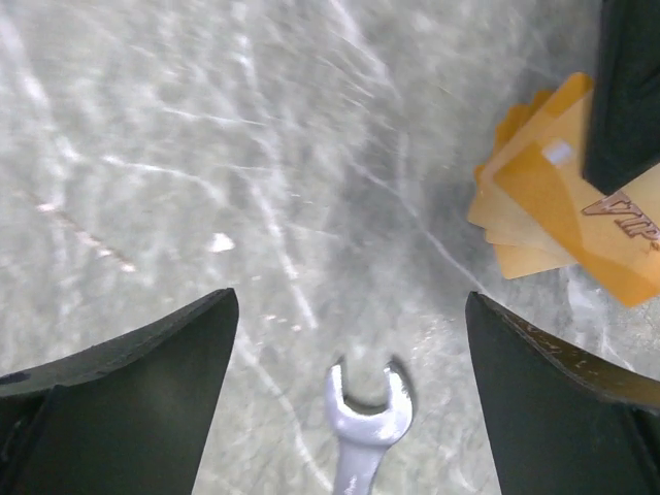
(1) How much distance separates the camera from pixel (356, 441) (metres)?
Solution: 0.230m.
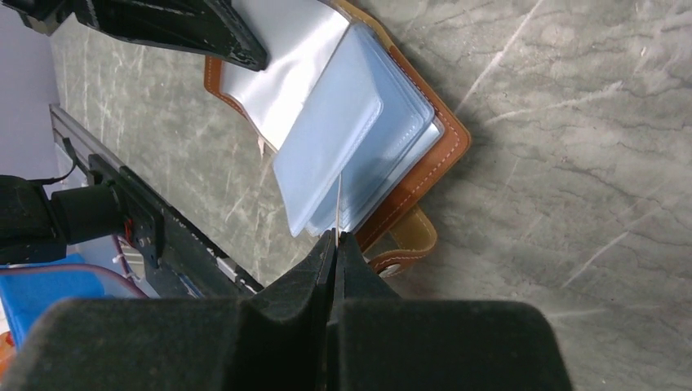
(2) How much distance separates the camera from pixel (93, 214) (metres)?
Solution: 0.390m.
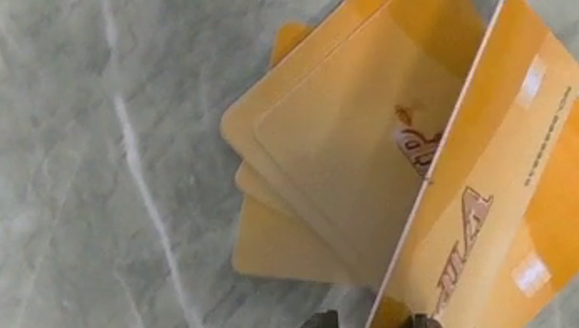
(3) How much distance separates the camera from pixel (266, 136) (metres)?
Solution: 0.152m.
